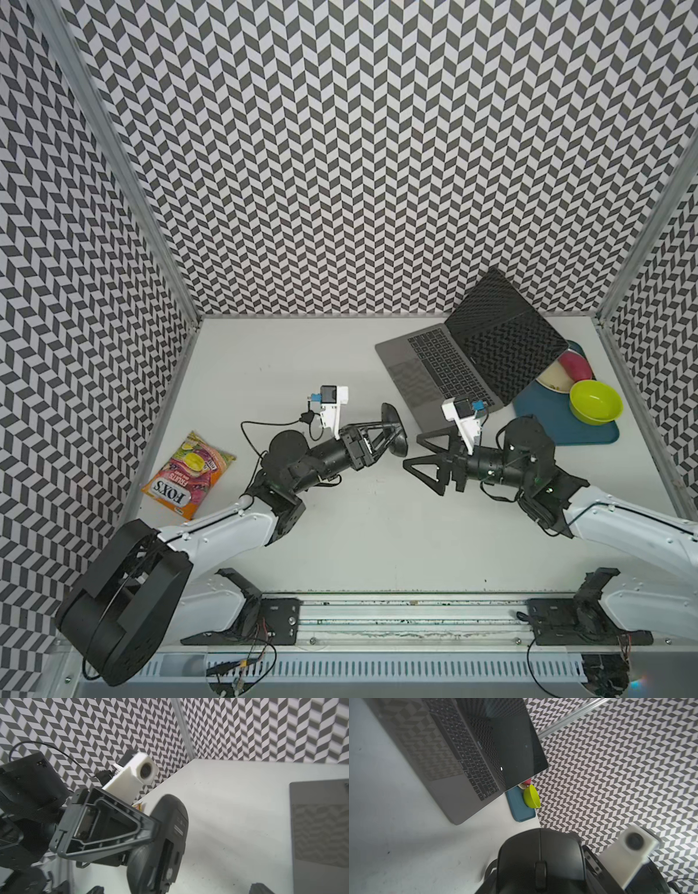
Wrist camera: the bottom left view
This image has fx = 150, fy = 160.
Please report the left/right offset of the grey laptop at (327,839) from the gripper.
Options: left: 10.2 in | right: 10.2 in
right: 10.2 in
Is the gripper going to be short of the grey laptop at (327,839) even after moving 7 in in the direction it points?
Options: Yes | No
No
